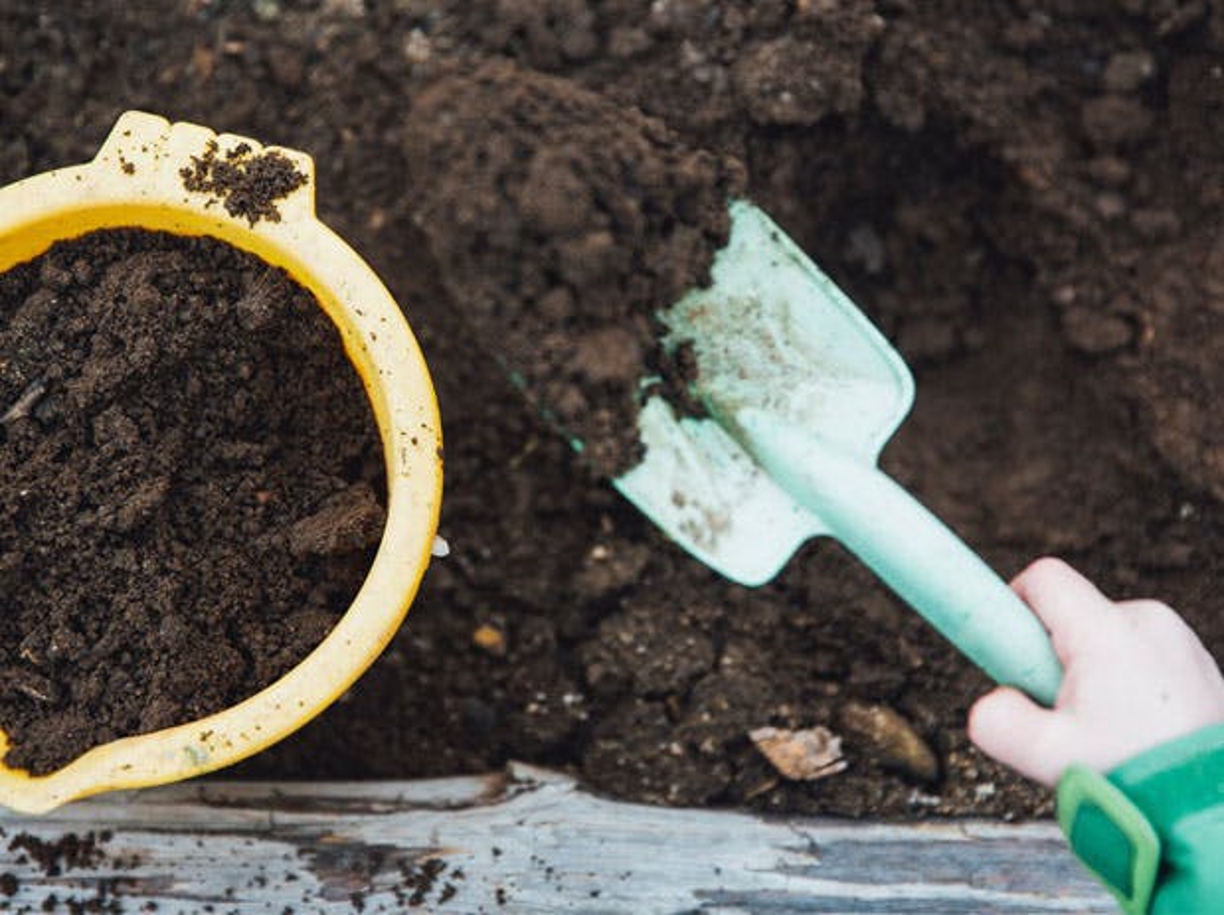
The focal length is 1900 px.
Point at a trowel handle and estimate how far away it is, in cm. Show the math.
Location: (912, 556)
Edges: (738, 417), (1058, 682)
Size in the image = √((1058 - 738)² + (682 - 417)²) = 415 px
True size ≈ 10.5 cm
Distance from the camera = focal length × true size / size in the image = 1900 × 10.5 / 415 = 48.1 cm
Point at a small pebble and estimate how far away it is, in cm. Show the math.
Location: (890, 740)
Edges: (843, 706), (938, 775)
Size in the image = √((938 - 843)² + (775 - 706)²) = 117 px
True size ≈ 3.2 cm
Distance from the camera = focal length × true size / size in the image = 1900 × 3.2 / 117 = 52.0 cm
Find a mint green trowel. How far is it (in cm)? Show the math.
Location: (811, 451)
Edges: (685, 297), (1049, 704)
Size in the image = √((1049 - 685)² + (704 - 297)²) = 546 px
True size ≈ 14.7 cm
Distance from the camera = focal length × true size / size in the image = 1900 × 14.7 / 546 = 51.2 cm
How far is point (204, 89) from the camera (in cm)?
53.7
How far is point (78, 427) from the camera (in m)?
0.451
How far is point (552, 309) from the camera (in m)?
0.493
